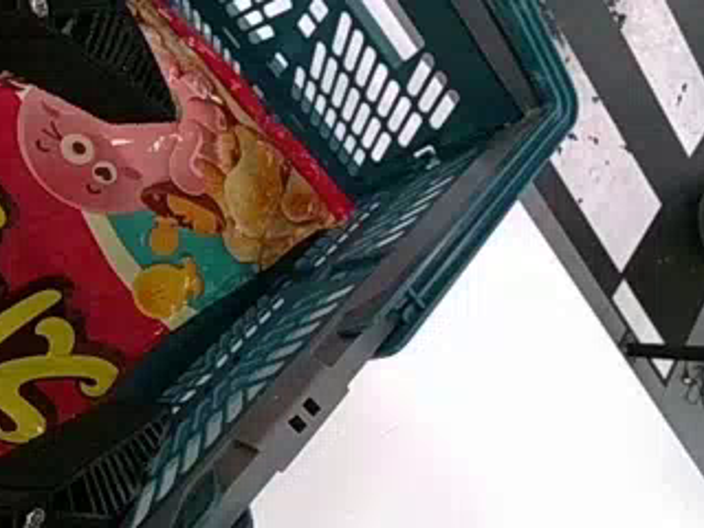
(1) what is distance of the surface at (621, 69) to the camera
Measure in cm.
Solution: Approximately 183.3 centimeters.
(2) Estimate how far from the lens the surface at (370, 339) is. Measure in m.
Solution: Approximately 0.162 meters.
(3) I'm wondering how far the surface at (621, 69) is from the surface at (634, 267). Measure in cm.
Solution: Approximately 77.3 centimeters.
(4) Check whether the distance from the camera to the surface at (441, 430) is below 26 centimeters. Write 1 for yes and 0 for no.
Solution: 0
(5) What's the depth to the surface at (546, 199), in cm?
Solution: Approximately 159.1 centimeters.
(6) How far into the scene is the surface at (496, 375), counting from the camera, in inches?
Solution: Approximately 14.6 inches.
